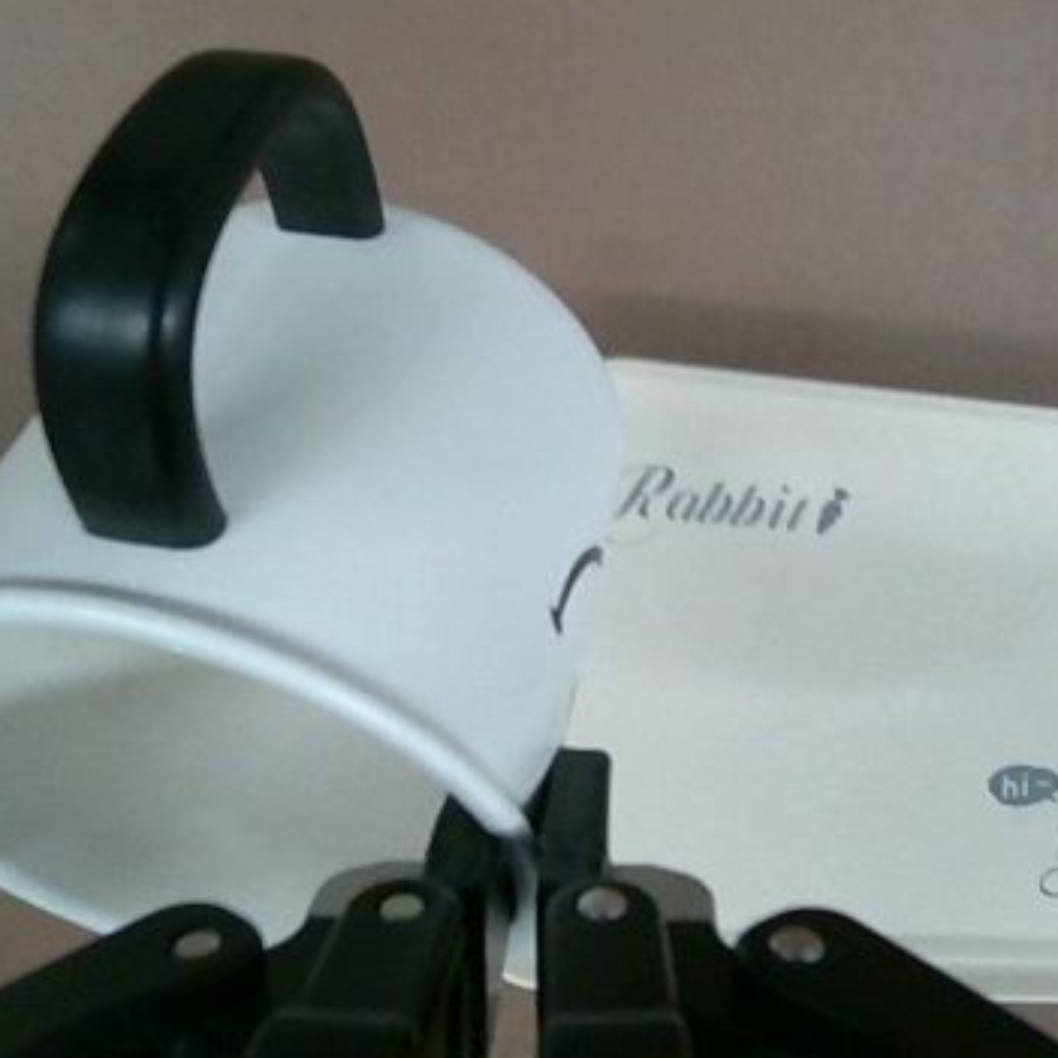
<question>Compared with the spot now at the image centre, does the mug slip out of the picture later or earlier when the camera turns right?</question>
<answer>earlier</answer>
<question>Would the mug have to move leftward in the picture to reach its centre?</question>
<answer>no</answer>
